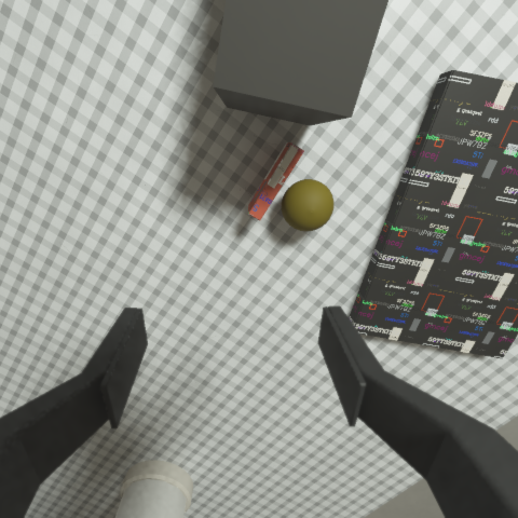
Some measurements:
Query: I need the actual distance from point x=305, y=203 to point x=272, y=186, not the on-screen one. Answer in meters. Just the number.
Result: 0.027
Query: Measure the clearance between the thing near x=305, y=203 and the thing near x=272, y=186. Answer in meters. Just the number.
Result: 0.007
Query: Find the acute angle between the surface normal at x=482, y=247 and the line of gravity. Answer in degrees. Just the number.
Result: 0
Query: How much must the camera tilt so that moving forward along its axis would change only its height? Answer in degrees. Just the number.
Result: 22
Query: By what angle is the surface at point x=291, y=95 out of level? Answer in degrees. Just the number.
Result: 0
